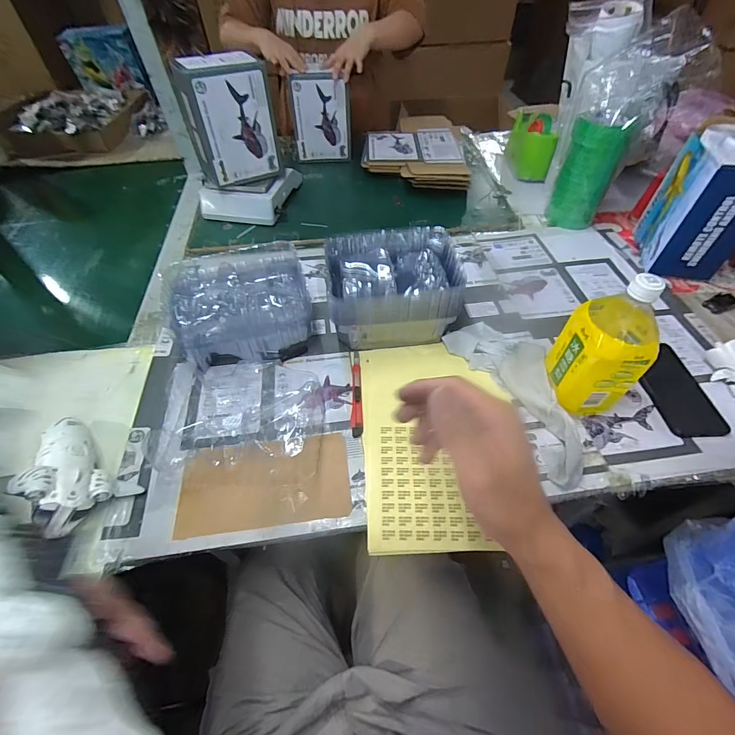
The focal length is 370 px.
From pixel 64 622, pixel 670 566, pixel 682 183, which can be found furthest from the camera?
pixel 682 183

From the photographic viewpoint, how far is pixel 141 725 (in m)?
0.219

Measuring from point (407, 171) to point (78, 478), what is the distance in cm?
89.9

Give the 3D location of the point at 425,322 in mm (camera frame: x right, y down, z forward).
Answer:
(91, -69, 569)

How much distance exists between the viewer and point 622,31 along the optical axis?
69.2cm

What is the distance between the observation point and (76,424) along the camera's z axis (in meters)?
0.485

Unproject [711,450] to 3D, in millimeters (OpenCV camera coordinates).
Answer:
(452, 109, 484)

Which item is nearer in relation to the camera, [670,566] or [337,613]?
[670,566]

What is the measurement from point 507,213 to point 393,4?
0.698 metres

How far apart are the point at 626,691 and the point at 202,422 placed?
1.673ft

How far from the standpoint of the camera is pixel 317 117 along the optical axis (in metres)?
0.966

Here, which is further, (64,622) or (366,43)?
(366,43)

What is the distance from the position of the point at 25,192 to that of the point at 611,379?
144.0 centimetres

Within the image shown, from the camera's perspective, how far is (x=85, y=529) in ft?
1.375

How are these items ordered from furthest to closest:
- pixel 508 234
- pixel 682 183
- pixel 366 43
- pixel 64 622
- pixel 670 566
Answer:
pixel 366 43, pixel 508 234, pixel 682 183, pixel 670 566, pixel 64 622

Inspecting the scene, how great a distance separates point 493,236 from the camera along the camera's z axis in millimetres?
812

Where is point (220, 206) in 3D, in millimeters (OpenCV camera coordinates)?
(-332, -364, 832)

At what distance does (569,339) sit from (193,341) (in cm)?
52.1

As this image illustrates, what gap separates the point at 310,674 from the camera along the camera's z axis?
516 mm

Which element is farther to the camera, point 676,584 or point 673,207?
point 673,207

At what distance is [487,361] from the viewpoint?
559mm

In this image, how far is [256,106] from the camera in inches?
28.51

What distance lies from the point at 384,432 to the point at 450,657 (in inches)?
12.21
